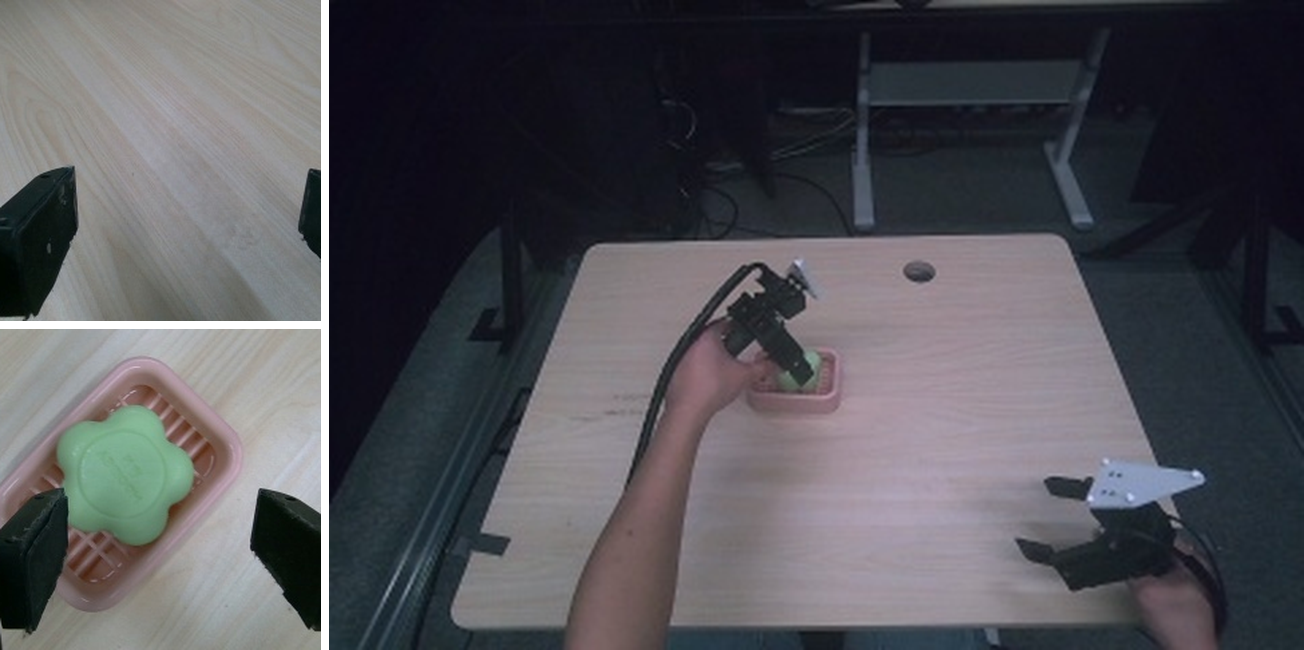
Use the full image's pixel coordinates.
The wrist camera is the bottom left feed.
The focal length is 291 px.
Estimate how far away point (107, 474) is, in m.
0.127
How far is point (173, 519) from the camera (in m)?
0.149
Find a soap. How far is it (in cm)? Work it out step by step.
Pixel: (123, 474)
Edges: (115, 413), (141, 544)
Size in pixels = √((141 - 115)² + (544 - 413)²) = 134 px
True size ≈ 6.1 cm
Depth = focal length × true size / size in pixels = 291 × 6.1 / 134 = 13.2 cm
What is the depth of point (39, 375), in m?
0.179
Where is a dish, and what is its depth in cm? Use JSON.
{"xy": [216, 446], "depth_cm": 15.5}
